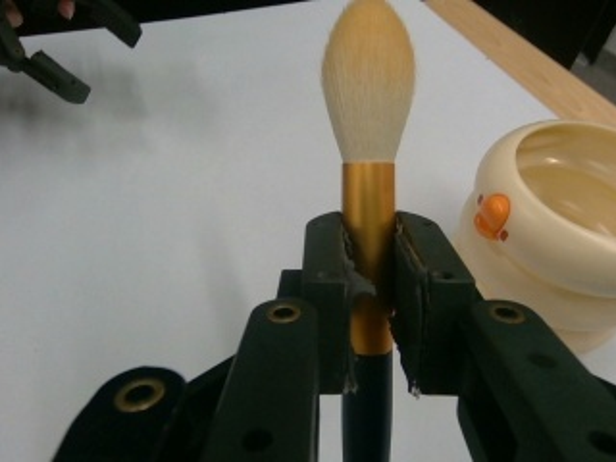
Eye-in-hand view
distant one of the brush @ (368, 203), the duck bowl @ (597, 239):
The duck bowl.
the point at (97, 376) depth:
23.5 centimetres.
depth of the point at (526, 276):
19.0 centimetres.
the point at (241, 241) camera distance:
29.2 centimetres.
sensor-to-point at (170, 85) distance:
41.2 centimetres.
nearer the camera, the point at (37, 156) or the point at (470, 230):
The point at (470, 230).
the point at (97, 376) to the brush @ (368, 203) dist:
21.0 centimetres.
camera range to the point at (455, 208):
30.8 centimetres.
